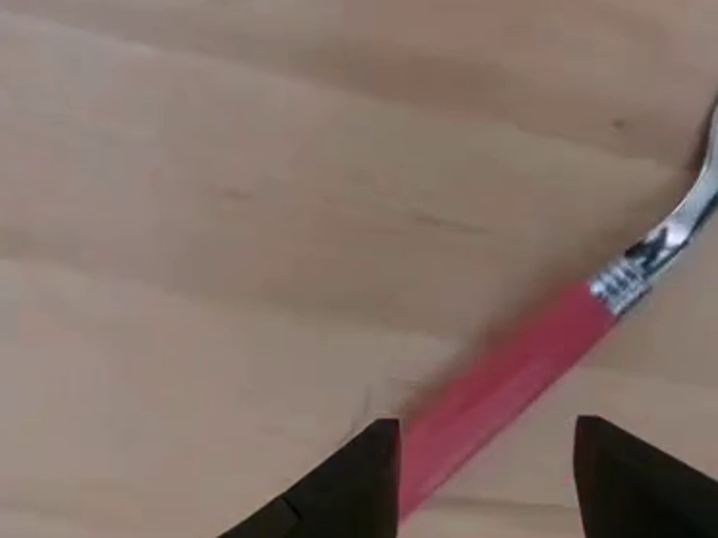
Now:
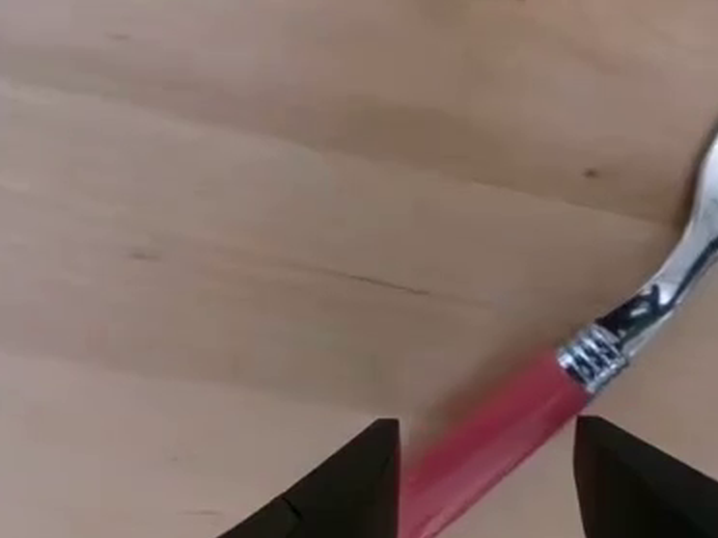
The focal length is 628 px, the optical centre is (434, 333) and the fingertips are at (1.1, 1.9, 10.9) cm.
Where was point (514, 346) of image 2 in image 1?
[549, 274]
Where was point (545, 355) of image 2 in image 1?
[577, 283]
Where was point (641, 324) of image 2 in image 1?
[663, 256]
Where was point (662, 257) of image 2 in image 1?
[679, 198]
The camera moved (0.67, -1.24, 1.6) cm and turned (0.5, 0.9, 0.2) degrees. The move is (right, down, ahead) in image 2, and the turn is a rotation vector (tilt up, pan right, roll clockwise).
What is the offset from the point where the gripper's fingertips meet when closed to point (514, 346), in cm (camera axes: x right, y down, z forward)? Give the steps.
In image 1: (549, 274)
Lens distortion: small
Corrected for the turn = (549, 274) rotated by (-0.5, -0.9, -0.2) degrees = (539, 279)
Shift in y = 279 - 346 = -67 px
Pixels from centre = 279 - 333 = -54 px
Depth = (focal length * move down - pixels from centre * move ahead) / shift = (628 * (-1.24) - (-54) * 1.6) / (-67) = (-778.72 - (-86.4)) / (-67) = -692.32 / (-67) = 10.3 cm
Right of the camera = (x - centre x) * depth / focal length = (514 - 434) * 10.3 / 628 = 1.3 cm
Down from the camera = (y - centre y) * depth / focal length = (346 - 333) * 10.3 / 628 = 0.2 cm
Offset = (right, down, depth) - fingertips = (1.3, 0.2, 10.3) - (1.1, 1.9, 10.9) = (0.2, -1.7, -0.6) cm
Would closing now pinch that exact spot? maybe
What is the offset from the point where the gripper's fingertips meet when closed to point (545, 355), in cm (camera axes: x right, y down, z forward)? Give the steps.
In image 1: (577, 283)
Lens distortion: small
Corrected for the turn = (577, 283) rotated by (-0.5, -0.9, -0.2) degrees = (566, 288)
Shift in y = 288 - 355 = -67 px
Pixels from centre = 288 - 333 = -45 px
Depth = (focal length * move down - pixels from centre * move ahead) / shift = (628 * (-1.24) - (-45) * 1.6) / (-67) = (-778.72 - (-72)) / (-67) = -706.72 / (-67) = 10.5 cm
Right of the camera = (x - centre x) * depth / focal length = (545 - 434) * 10.5 / 628 = 1.9 cm
Down from the camera = (y - centre y) * depth / focal length = (355 - 333) * 10.5 / 628 = 0.4 cm
Offset = (right, down, depth) - fingertips = (1.9, 0.4, 10.5) - (1.1, 1.9, 10.9) = (0.8, -1.5, -0.4) cm
Would closing now pinch that exact spot? maybe
